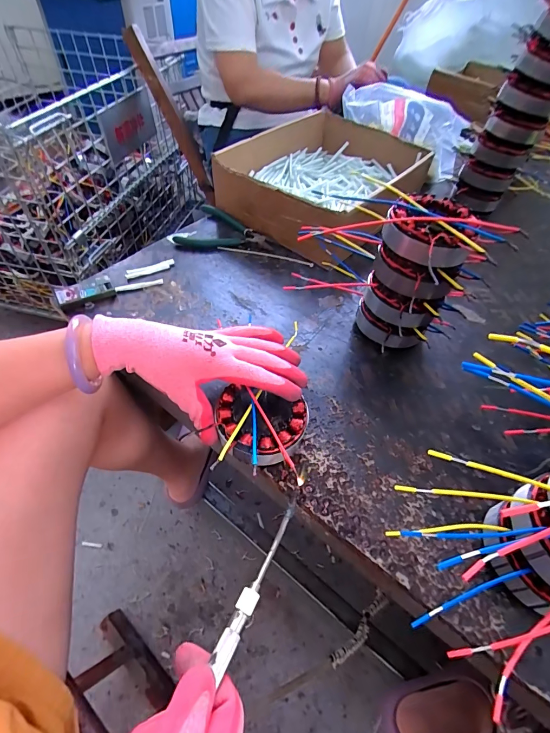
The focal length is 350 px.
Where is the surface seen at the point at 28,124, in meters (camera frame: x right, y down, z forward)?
(-0.471, -0.462, 0.673)

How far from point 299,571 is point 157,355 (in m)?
0.527

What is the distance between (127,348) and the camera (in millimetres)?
292

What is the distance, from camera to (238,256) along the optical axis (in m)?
0.526

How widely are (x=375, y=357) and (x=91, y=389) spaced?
1.018 ft

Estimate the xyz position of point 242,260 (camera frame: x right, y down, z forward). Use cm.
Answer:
(-4.8, -15.6, 52.0)

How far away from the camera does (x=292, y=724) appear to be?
24.62 inches

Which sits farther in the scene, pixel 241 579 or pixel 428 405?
pixel 241 579

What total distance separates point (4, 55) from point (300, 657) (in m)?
2.087

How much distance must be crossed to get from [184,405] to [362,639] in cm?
42.4

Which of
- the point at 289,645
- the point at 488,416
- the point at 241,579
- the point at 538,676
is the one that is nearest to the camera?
the point at 538,676

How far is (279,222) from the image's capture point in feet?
1.712

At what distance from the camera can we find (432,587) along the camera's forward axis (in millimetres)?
280

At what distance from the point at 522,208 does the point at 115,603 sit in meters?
1.136

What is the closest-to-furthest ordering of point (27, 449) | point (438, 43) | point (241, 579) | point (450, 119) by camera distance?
point (27, 449), point (450, 119), point (241, 579), point (438, 43)

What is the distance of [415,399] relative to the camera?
1.287 ft

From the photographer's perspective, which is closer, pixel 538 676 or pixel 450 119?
pixel 538 676

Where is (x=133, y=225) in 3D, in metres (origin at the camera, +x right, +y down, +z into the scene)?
(-0.449, -0.448, 1.118)

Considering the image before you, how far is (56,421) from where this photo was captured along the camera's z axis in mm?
329

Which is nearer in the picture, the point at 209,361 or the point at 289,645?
the point at 209,361

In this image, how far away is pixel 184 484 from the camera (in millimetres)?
651

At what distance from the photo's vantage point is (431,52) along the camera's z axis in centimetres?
119.2

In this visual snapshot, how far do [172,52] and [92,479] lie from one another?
1.174 m
